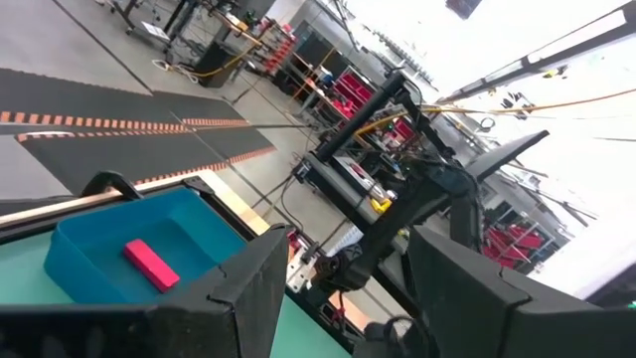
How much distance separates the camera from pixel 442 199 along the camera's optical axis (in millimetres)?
593

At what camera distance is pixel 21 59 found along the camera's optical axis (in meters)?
2.075

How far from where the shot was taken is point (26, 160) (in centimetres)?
150.7

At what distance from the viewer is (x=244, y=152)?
3.358 m

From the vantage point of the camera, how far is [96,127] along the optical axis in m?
2.053

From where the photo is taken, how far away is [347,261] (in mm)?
633

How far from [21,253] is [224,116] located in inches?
138.80

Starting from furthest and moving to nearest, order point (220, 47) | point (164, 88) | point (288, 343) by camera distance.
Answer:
point (220, 47)
point (164, 88)
point (288, 343)

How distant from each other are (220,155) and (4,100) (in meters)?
1.471

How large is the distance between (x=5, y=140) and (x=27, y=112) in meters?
0.308

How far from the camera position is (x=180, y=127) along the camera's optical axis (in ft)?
9.284

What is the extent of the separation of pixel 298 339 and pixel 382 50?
16.134ft

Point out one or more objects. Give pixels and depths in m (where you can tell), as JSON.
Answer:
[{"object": "blue tray", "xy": [89, 248]}, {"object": "red block", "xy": [149, 264], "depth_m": 0.475}]

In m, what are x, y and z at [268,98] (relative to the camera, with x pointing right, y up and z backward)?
(-0.863, 1.378, -5.334)

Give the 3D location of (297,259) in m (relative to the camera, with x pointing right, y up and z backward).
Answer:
(-0.055, -0.181, -0.758)

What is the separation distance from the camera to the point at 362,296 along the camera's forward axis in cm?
270.2

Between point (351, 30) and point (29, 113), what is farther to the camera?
point (351, 30)

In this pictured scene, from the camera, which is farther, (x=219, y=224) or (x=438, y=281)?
(x=219, y=224)
